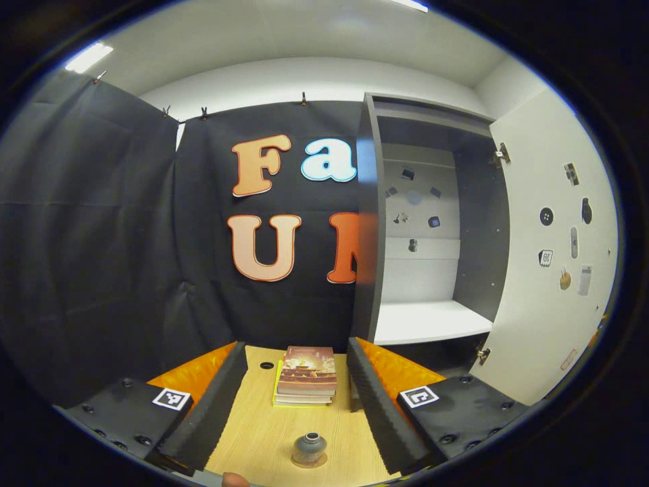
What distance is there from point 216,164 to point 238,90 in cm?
60.0

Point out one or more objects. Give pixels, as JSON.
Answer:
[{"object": "wooden table", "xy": [255, 432]}, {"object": "cabinet door", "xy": [545, 250]}, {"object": "round coaster", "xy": [309, 463]}]

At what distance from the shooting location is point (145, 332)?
22.57 inches

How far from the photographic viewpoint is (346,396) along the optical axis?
0.546 m

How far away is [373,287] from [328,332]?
22.68 inches

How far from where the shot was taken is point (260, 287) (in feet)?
2.969

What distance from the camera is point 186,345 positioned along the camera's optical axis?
2.585ft

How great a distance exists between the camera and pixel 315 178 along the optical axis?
868mm

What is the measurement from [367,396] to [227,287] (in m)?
0.978

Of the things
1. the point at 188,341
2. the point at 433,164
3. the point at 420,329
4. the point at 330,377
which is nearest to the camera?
the point at 420,329

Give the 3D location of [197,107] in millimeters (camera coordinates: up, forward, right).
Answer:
(979, 910, -747)

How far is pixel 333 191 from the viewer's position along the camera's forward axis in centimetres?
86.1

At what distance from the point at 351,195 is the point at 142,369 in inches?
47.55

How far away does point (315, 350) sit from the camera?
2.254 feet

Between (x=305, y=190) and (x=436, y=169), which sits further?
(x=305, y=190)

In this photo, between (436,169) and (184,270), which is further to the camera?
(184,270)

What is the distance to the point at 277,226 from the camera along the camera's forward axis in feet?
2.894

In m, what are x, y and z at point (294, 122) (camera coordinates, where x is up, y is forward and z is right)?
(0.658, 0.875, -0.122)
